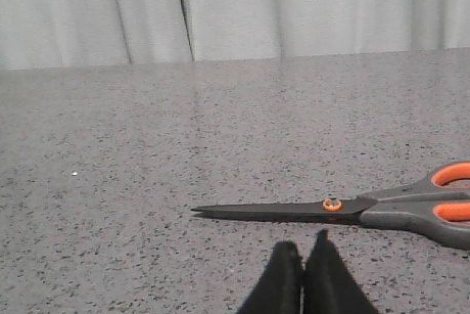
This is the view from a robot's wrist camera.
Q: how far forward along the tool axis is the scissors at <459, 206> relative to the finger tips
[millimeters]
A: 150 mm
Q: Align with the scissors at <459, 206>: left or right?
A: right
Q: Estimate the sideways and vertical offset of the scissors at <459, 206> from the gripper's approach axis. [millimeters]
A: right by 89 mm, down by 64 mm
